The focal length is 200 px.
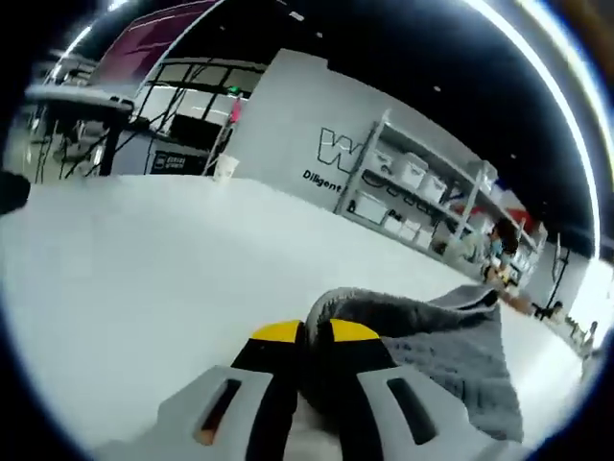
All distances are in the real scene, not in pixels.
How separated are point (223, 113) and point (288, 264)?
138.21 inches

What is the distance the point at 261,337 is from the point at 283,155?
8.582 feet

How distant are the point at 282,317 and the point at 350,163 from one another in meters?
2.64

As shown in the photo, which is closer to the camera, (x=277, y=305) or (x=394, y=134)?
(x=277, y=305)

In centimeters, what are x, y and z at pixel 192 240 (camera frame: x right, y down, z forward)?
(-12.9, 1.1, 19.6)

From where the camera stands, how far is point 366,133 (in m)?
2.45

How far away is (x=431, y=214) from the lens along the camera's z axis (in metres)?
2.68

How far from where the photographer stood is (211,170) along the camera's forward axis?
7.588ft

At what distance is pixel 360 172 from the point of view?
1.96m

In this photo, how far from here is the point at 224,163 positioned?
540 mm

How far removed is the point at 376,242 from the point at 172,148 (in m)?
1.84

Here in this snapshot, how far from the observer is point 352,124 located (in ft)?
7.97

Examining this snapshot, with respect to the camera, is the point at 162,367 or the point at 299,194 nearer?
the point at 162,367

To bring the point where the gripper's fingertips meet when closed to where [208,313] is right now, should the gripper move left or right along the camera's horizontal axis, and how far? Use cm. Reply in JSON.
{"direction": "left", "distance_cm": 6.6}

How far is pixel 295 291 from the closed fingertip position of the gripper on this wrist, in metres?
0.07

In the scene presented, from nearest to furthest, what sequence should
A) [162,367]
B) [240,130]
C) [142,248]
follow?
[162,367], [142,248], [240,130]

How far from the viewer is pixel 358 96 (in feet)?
7.61

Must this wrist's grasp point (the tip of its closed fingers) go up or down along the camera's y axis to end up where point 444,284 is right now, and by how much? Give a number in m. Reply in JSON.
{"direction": "down", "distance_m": 0.113}

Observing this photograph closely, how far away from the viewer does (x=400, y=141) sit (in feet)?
6.99

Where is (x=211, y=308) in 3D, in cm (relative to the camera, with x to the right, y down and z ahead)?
(-6.9, 5.4, 12.3)

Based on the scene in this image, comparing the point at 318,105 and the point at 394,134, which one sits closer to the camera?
the point at 394,134

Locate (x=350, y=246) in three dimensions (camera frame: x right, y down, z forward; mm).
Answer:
(97, 37, 489)

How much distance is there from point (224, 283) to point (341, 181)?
2.59 m

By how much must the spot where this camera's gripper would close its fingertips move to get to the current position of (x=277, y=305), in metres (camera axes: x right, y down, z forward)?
(-0.025, 0.012, 0.036)

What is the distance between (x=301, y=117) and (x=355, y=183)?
1215mm

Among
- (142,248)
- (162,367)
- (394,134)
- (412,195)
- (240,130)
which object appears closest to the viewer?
(162,367)

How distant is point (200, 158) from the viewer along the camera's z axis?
209.7 centimetres
